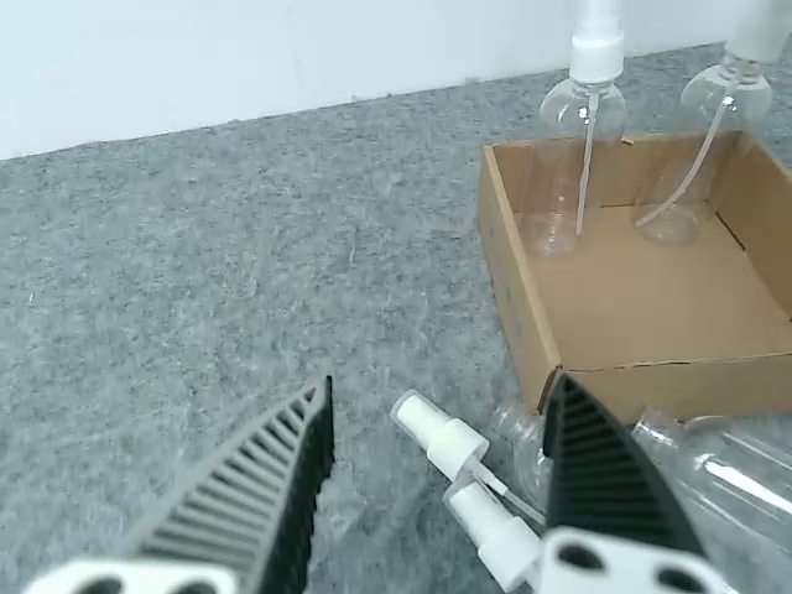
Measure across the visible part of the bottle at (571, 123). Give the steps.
Physical size ≈ 4.1 cm
Opposite edges: (540, 113), (618, 140)
Size in the image = √((618 - 540)² + (140 - 113)²) = 83 px
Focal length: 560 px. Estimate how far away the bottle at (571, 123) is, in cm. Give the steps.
Distance = focal length · physical size / size in the image = 560 · 4.1 / 83 = 27.7 cm
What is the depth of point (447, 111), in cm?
43.8
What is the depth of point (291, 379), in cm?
27.4
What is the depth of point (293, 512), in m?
0.09
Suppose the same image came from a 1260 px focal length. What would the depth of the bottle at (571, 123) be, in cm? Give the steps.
Distance = focal length · physical size / size in the image = 1260 · 4.1 / 83 = 62.2 cm
